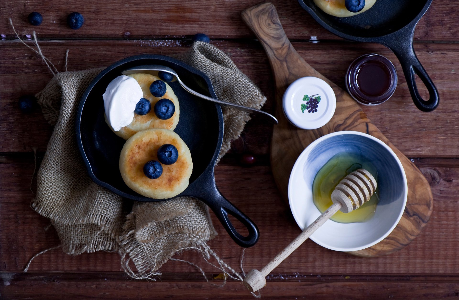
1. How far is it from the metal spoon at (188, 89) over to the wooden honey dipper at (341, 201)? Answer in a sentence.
The distance from the metal spoon at (188, 89) to the wooden honey dipper at (341, 201) is 19.9 cm.
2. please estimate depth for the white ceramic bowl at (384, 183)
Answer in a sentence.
The camera is separated from the white ceramic bowl at (384, 183) by 55.1 cm.
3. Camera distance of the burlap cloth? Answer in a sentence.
From the viewpoint of this photo, the burlap cloth is 53.3 cm away.
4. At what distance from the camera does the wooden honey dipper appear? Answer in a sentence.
The photo places the wooden honey dipper at a depth of 52.7 cm.
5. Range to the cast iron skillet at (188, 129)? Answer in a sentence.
The camera is separated from the cast iron skillet at (188, 129) by 55.9 cm.
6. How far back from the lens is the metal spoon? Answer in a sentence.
The distance between the lens and the metal spoon is 53.2 cm.
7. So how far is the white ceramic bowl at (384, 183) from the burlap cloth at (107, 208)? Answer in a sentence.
The estimated distance from the burlap cloth at (107, 208) to the white ceramic bowl at (384, 183) is 30.1 cm.
